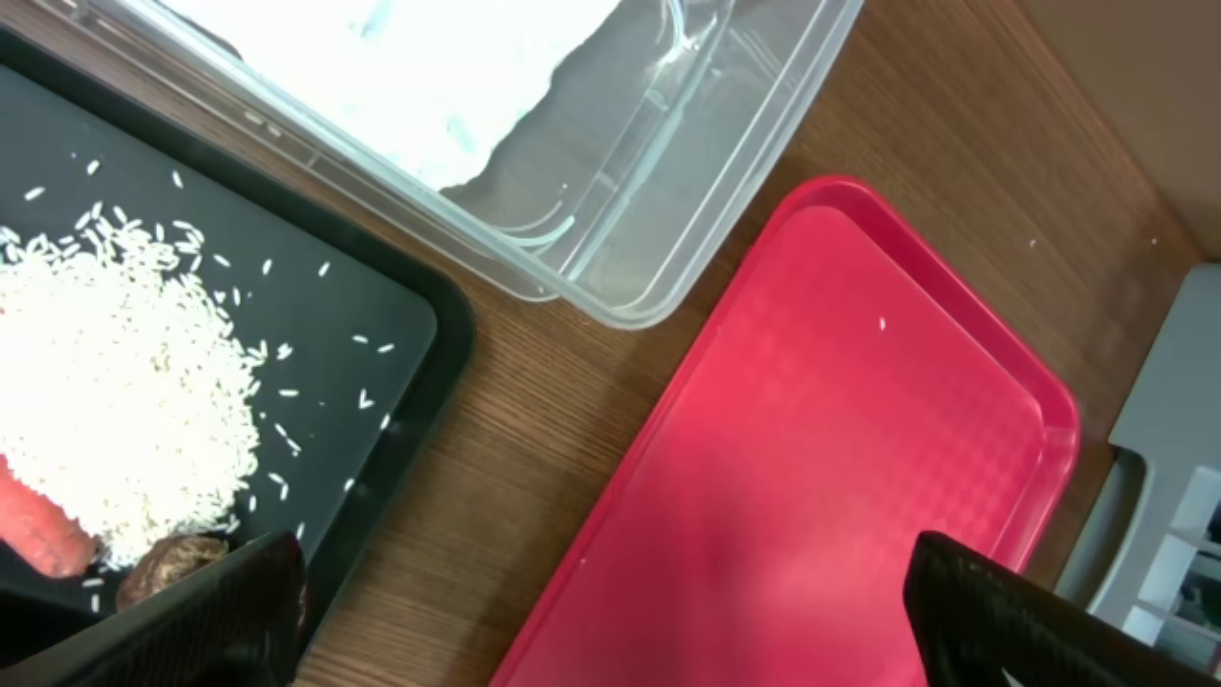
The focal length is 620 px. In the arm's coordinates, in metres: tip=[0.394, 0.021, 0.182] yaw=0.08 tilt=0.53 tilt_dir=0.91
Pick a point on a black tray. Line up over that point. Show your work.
Black tray: at (73, 123)
Going straight down, the gripper lands at: (452, 392)
Gap right in the image ≈ -0.128 m
Gap up in the image ≈ 0.102 m
Image right, in the arm's axes = (cos(yaw), sin(yaw)) = (cos(0.08), sin(0.08)) = (0.997, 0.080)
Image up, in the arm's axes = (-sin(yaw), cos(yaw)) = (-0.080, 0.997)
Move = gap right * image right + gap up * image up = -0.128 * (0.997, 0.080) + 0.102 * (-0.080, 0.997) = (-0.136, 0.091) m
Goal = tip + move = (0.394, 0.021) + (-0.136, 0.091) = (0.258, 0.112) m
Distance to move = sqrt((-0.136)^2 + 0.091^2) = 0.164 m
Lined up to begin with (within 0.02 m)? 0.164 >= 0.02, so no
